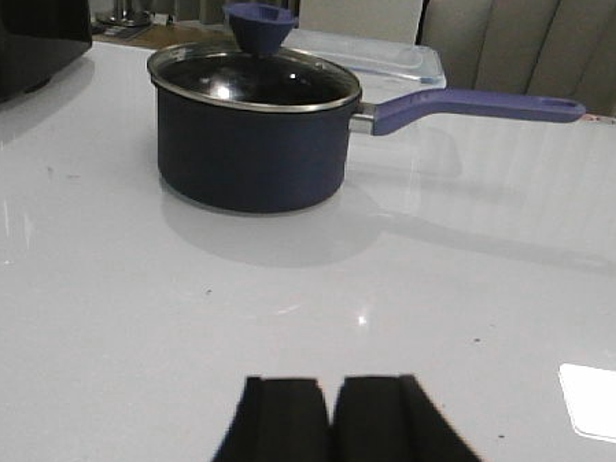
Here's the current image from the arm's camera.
Input: At what distance from the camera does the point at (314, 87) appear? Answer in centimeters.
Output: 56.8 cm
Input: Camera distance of the point at (604, 439)? Answer in centimeters.
Output: 36.3 cm
Input: Say whether the point at (251, 187) is located less than 86 cm from the camera that shot this. Write 1 for yes and 0 for no.
Output: 1
Input: What is the direct line distance between the point at (331, 453) and the point at (251, 187)? Answer in centimeters.
Output: 43.6 cm
Input: Please determine how far apart the point at (560, 143) and the point at (314, 87) are. Answer in centimeters.
Output: 35.7 cm
